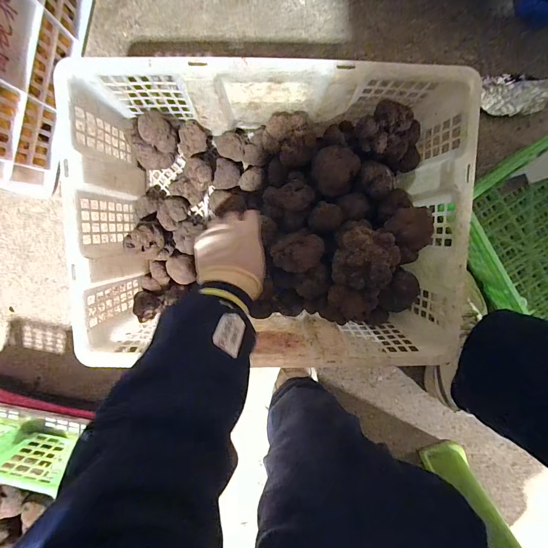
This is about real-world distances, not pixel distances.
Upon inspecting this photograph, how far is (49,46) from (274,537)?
2.049ft

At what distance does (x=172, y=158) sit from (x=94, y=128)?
0.382 feet

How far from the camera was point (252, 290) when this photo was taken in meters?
0.384

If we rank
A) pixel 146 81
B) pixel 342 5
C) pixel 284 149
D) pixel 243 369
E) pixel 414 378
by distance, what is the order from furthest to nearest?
pixel 414 378
pixel 342 5
pixel 284 149
pixel 146 81
pixel 243 369

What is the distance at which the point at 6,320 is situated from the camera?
567 millimetres

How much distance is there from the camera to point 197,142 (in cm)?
48.6

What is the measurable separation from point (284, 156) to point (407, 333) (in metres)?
0.307

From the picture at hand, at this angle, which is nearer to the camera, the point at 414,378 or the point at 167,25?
the point at 167,25

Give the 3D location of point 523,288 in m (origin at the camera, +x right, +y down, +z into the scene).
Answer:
(0.419, 0.024, 0.560)

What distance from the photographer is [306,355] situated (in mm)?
421

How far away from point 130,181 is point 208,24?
267mm

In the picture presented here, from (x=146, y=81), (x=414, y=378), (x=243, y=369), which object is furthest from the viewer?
(x=414, y=378)

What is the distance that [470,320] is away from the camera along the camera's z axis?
1.720 ft

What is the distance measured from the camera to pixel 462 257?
0.404 metres

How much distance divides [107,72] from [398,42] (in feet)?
1.393

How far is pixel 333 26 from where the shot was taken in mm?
511

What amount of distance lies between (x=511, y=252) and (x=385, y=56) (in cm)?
37.7

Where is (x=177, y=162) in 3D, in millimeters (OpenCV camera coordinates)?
(-154, -179, 534)

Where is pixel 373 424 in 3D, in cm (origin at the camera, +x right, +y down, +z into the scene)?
(18.1, 27.4, 60.5)

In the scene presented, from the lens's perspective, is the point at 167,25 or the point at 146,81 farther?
the point at 167,25

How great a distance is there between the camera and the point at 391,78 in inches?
15.24

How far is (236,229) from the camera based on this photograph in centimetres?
40.3

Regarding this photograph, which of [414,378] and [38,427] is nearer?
[38,427]
